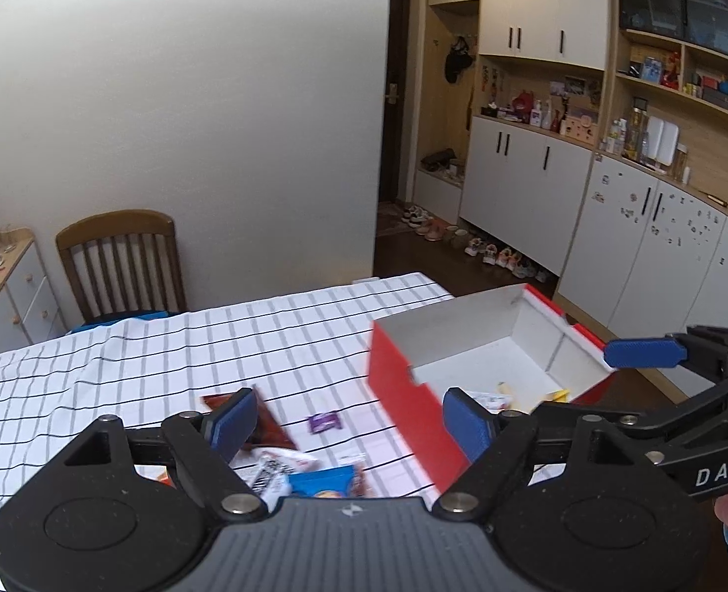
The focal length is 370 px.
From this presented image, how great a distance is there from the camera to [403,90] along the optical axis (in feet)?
8.826

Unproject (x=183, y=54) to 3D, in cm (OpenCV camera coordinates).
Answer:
(-50.8, -69.9, 80.8)

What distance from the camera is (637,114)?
1.412 meters

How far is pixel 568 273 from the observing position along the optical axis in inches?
73.47

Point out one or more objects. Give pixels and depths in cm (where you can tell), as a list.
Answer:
- small purple candy (325,422): 41.6 cm
- dark red packet (271,429): 37.7 cm
- blue packet (325,481): 31.0 cm
- yellow wrapper (558,395)
- white packet (278,466): 32.0 cm

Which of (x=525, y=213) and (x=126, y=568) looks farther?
(x=525, y=213)

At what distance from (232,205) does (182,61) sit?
50.1 centimetres

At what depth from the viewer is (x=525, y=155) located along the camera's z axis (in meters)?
1.939

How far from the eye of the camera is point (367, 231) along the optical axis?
4.695ft

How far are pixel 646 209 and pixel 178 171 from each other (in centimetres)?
193.8

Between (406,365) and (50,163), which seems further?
(50,163)

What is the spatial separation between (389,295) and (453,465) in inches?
15.35

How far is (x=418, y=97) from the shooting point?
261.3 centimetres

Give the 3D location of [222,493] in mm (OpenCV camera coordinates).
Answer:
(-27, 38, 60)

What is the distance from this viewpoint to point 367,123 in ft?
3.936

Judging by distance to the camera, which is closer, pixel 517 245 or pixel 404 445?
pixel 404 445

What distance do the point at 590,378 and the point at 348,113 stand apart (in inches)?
42.64

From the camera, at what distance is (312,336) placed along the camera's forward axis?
1.833 ft
